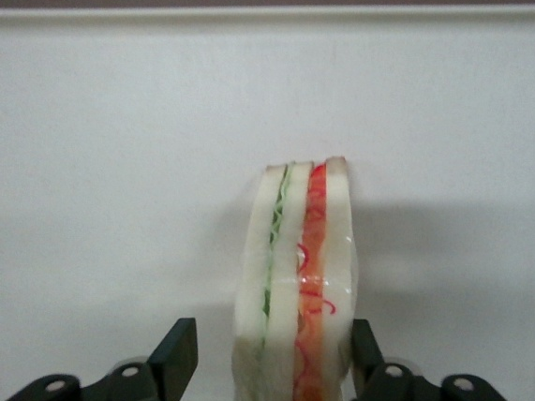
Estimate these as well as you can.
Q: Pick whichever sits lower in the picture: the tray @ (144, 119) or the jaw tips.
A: the jaw tips
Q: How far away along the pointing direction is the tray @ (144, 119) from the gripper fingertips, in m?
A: approximately 0.056 m
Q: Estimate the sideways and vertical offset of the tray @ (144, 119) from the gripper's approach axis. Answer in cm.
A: 7.6 cm to the left, then 9.8 cm up
